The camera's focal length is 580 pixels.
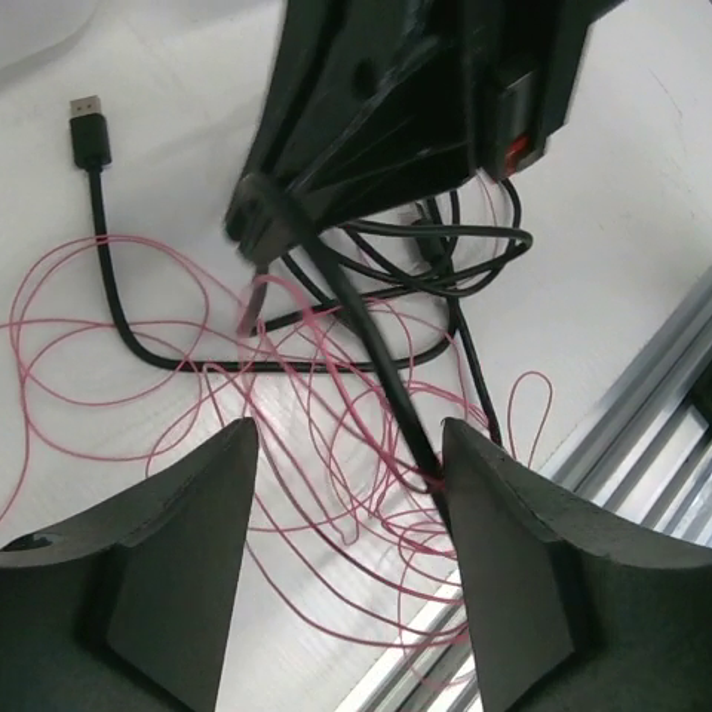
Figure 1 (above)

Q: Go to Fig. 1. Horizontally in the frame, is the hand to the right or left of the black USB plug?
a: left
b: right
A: b
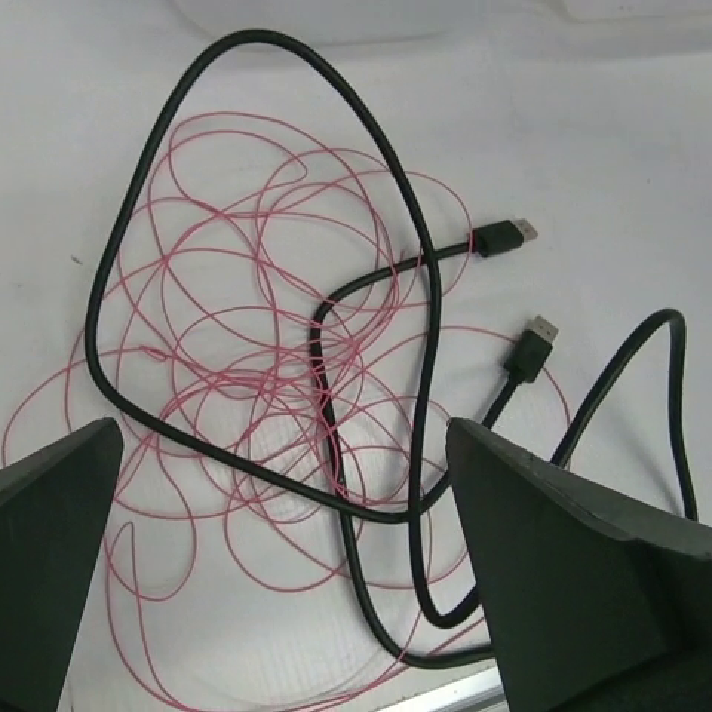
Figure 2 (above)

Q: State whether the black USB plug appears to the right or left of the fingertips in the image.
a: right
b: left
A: a
